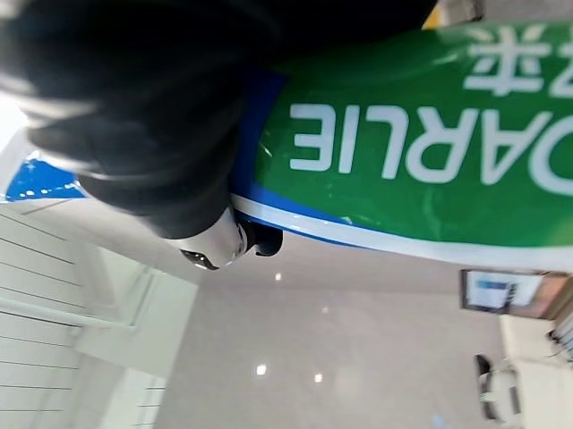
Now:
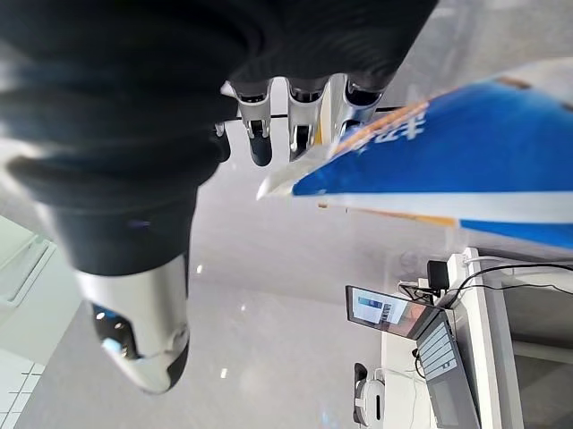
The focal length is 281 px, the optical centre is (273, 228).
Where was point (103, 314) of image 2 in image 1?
moved
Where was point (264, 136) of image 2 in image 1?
moved
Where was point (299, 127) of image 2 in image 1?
moved
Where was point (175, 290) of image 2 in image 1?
moved
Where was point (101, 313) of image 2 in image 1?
moved
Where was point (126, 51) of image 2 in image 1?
on the gripper
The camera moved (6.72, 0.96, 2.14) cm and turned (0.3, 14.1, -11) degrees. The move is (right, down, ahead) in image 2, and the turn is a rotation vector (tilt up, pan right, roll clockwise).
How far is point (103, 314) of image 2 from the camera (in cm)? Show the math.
In image 1: it moved, so can't triangulate
Estimated depth ≈ 9.6 cm
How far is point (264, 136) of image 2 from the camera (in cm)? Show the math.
In image 1: it moved, so can't triangulate
Estimated depth ≈ 21.4 cm
